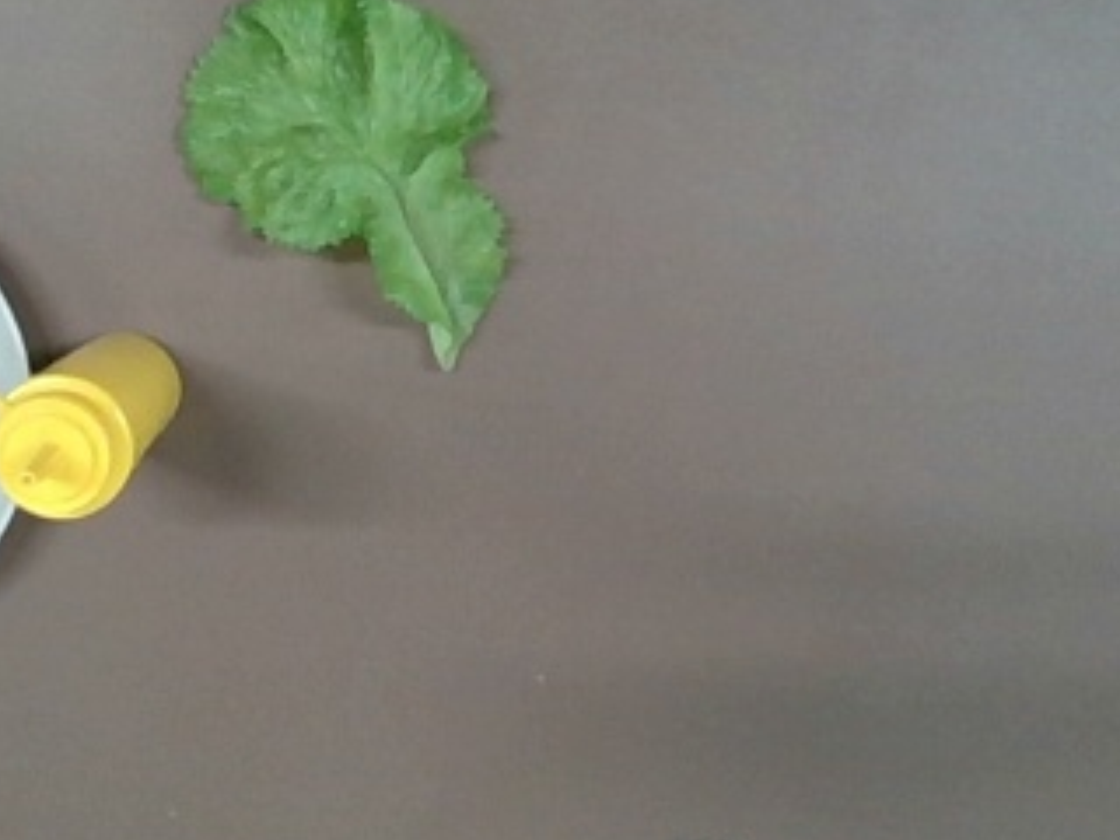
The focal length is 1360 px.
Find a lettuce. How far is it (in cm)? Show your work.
Position in the image: (348, 134)
Edges: (218, 34), (509, 242)
Span in pixels = √((509 - 218)² + (242 - 34)²) = 358 px
Physical span ≈ 14.6 cm
Depth = focal length × physical span / span in pixels = 1360 × 14.6 / 358 = 55.5 cm
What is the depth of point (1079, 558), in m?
0.59
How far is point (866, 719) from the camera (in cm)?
60.3
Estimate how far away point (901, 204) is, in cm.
57.3
